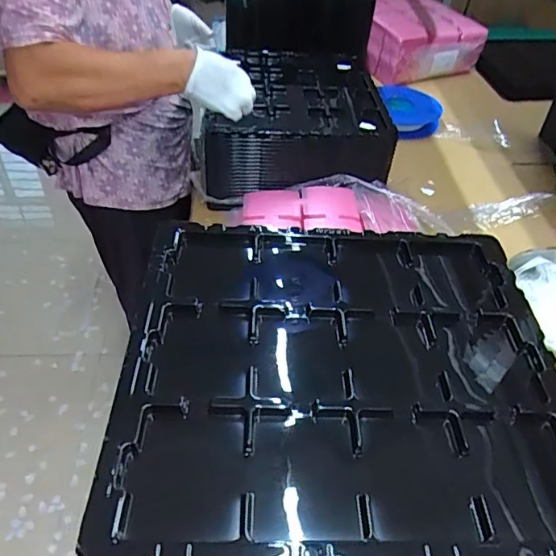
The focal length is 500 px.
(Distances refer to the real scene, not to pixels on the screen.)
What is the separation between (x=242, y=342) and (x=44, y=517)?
1.15 m

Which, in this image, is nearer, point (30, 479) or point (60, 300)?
point (30, 479)

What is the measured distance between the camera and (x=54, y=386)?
1.60m

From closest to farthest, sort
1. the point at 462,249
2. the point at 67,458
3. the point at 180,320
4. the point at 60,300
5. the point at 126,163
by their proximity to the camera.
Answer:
the point at 180,320 → the point at 462,249 → the point at 126,163 → the point at 67,458 → the point at 60,300

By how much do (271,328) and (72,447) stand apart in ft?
3.97

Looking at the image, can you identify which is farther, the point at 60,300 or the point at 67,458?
the point at 60,300

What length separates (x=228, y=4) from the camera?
1321mm

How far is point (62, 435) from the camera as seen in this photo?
4.839 ft

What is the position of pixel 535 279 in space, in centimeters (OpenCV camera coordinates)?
(44.6, 0.2, 85.7)

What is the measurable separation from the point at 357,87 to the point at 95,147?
21.79 inches

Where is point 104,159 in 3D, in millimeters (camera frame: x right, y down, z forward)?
(-347, -236, 1005)

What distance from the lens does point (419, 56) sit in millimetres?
1445

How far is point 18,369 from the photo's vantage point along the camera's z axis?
5.370 feet

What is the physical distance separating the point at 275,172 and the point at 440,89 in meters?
0.90

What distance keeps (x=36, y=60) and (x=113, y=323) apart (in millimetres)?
1158

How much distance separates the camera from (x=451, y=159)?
1.28 metres

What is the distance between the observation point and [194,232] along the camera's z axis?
0.54 metres

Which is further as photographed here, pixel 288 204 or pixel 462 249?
pixel 288 204

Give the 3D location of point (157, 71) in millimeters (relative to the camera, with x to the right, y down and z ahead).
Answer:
(-196, -336, 818)

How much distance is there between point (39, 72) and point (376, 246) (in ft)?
1.87

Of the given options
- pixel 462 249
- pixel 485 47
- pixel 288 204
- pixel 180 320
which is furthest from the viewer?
pixel 485 47

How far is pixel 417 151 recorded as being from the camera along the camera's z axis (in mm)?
1164

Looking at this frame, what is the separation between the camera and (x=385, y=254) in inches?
22.08
